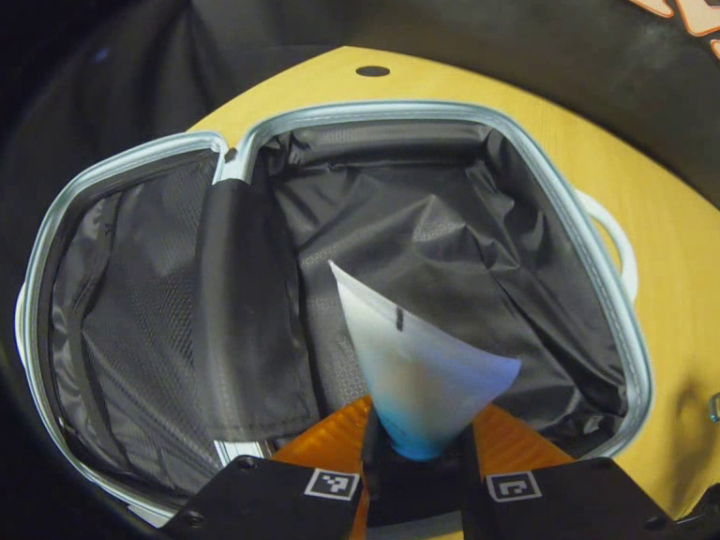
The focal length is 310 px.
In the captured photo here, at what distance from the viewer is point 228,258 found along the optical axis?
14.5 centimetres

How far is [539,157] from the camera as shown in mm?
189

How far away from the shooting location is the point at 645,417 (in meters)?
0.092

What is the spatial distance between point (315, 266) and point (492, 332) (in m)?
0.136

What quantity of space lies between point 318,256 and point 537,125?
1.254ft

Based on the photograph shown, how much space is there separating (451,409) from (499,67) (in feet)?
1.877

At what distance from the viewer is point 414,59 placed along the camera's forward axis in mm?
419

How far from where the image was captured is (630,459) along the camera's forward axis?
133mm

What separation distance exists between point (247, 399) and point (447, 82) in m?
0.515

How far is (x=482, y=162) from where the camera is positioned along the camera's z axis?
0.834 ft

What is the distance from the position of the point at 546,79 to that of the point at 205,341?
59.3 cm

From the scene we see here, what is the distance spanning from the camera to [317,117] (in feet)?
0.684

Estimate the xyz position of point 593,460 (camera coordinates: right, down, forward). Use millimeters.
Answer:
(63, 65, 49)

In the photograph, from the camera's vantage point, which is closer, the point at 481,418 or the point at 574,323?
the point at 481,418

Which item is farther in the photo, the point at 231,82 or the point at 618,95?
the point at 231,82

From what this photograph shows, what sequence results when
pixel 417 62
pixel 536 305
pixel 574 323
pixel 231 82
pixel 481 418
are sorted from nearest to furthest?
1. pixel 481 418
2. pixel 574 323
3. pixel 536 305
4. pixel 417 62
5. pixel 231 82

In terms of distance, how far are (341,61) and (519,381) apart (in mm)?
579

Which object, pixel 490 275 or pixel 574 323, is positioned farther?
pixel 490 275

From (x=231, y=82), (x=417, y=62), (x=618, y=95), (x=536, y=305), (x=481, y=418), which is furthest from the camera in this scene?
(x=231, y=82)

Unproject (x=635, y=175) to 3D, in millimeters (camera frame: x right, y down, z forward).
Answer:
(420, -179, 300)

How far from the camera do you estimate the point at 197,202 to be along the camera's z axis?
0.627 ft

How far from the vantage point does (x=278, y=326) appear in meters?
0.158

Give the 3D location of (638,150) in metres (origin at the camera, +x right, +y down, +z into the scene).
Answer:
(0.506, -0.272, 0.337)
